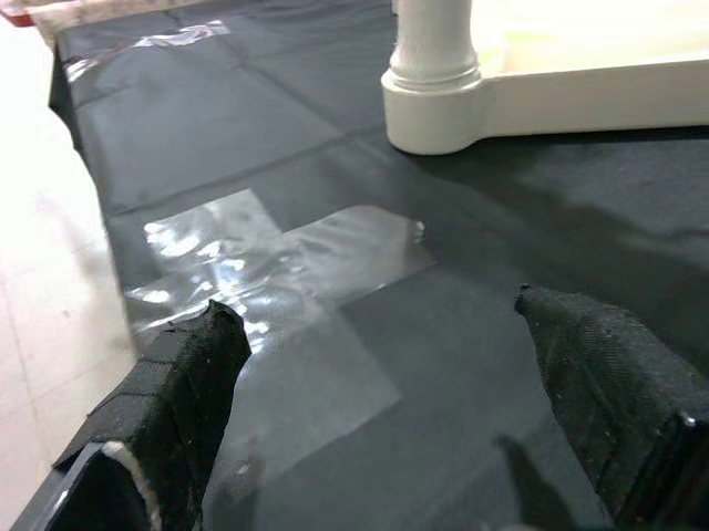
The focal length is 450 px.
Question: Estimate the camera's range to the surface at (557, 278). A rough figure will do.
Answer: about 19 cm

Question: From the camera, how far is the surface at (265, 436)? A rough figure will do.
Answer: about 15 cm

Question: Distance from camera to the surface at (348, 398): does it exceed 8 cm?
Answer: yes

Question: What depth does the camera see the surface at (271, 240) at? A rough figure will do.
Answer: about 23 cm

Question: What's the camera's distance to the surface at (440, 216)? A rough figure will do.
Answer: about 23 cm

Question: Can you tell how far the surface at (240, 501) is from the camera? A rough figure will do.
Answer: about 13 cm

